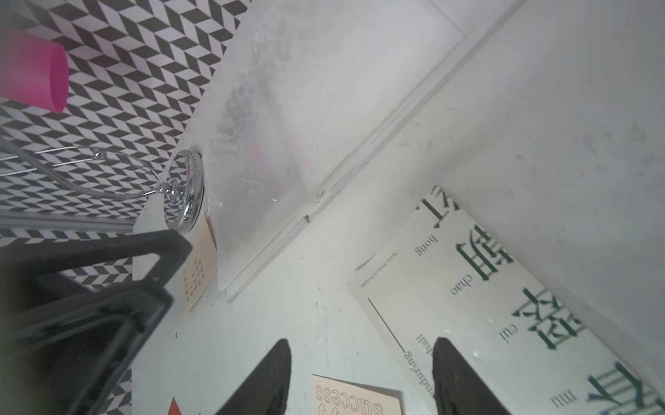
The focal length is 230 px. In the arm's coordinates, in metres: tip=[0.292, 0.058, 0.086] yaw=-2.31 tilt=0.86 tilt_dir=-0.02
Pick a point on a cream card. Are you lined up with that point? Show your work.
Cream card: at (340, 398)
Spot straight below the gripper: (418, 310)
Offset right in the image ≈ -0.069 m
Offset up in the image ≈ -0.075 m
Image right, in the arm's axes = (cos(yaw), sin(yaw)) = (cos(-2.31), sin(-2.31)) = (-0.674, -0.739)
Image up, in the arm's axes = (-sin(yaw), cos(yaw)) = (0.739, -0.674)
Move = offset right * image right + offset up * image up = -0.069 * (-0.674, -0.739) + (-0.075) * (0.739, -0.674) = (-0.009, 0.102) m
Goal = tip + move = (0.292, 0.058) + (-0.009, 0.102) = (0.283, 0.160) m
Distance to move = sqrt((-0.009)^2 + 0.102^2) = 0.102 m
Lined up (within 0.02 m)? 0.102 >= 0.02, so no
